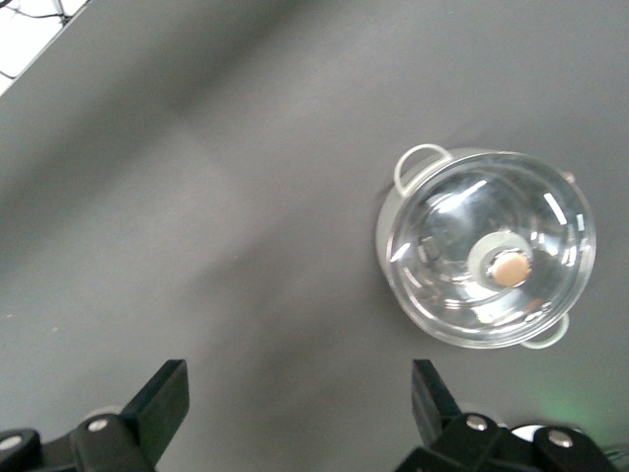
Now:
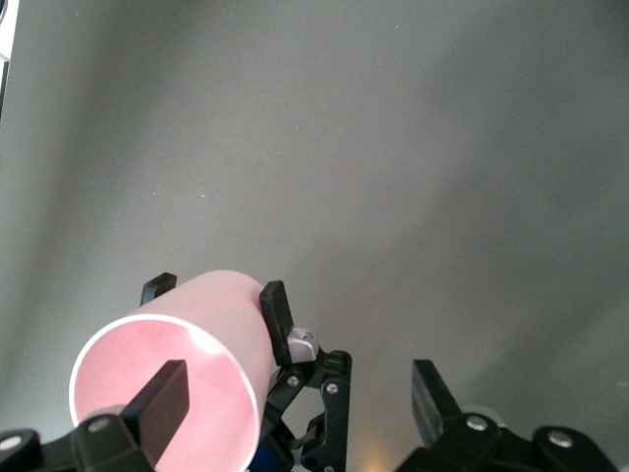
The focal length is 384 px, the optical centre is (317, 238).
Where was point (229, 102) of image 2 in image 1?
[100, 269]
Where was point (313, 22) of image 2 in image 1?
[177, 238]
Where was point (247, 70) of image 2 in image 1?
[120, 252]
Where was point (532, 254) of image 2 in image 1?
[310, 438]
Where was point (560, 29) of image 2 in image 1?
[335, 291]
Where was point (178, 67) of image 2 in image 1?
[66, 234]
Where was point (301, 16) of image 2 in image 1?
[169, 231]
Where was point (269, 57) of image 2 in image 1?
[139, 249]
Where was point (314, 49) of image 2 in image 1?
[173, 255]
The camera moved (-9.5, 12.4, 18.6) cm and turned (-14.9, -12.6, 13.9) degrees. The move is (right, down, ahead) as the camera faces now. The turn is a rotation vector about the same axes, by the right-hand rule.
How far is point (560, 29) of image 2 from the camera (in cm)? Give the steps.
Match in image 1: (335, 291)
Lens distortion: small
Without the rotation = (335, 291) rotated by (14.9, 12.6, -13.9) degrees = (422, 175)
Shift in y = 175 - 29 = 146 px
Pixels from centre = 175 - 238 = -63 px
Depth = (focal length * move down - pixels from centre * move ahead) / shift = (384 * 12.4 - (-63) * 18.6) / 146 = (4761.6 - (-1171.8)) / 146 = 5933.4 / 146 = 40.6 cm
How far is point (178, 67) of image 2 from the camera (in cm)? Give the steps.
Match in image 1: (66, 234)
Lens distortion: small
Without the rotation = (66, 234) rotated by (14.9, 12.6, -13.9) degrees = (164, 185)
Shift in y = 185 - 67 = 118 px
Pixels from centre = 185 - 238 = -53 px
Depth = (focal length * move down - pixels from centre * move ahead) / shift = (384 * 12.4 - (-53) * 18.6) / 118 = (4761.6 - (-985.8)) / 118 = 5747.4 / 118 = 48.7 cm
